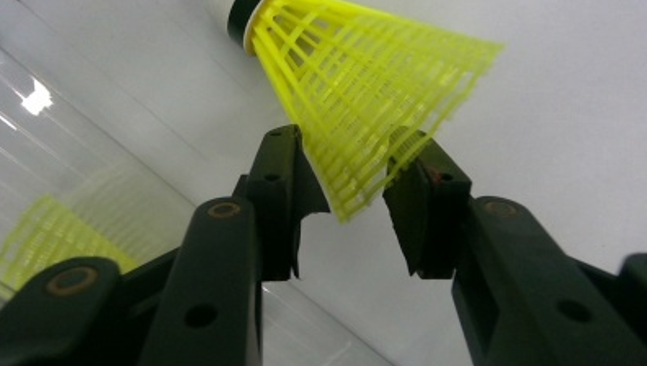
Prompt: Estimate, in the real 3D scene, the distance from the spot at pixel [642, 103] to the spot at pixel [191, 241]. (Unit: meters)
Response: Approximately 0.175 m.

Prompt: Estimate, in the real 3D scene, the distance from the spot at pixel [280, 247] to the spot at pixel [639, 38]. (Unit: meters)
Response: Approximately 0.156 m.

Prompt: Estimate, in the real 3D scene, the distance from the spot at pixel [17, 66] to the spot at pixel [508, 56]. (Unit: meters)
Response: Approximately 0.170 m.

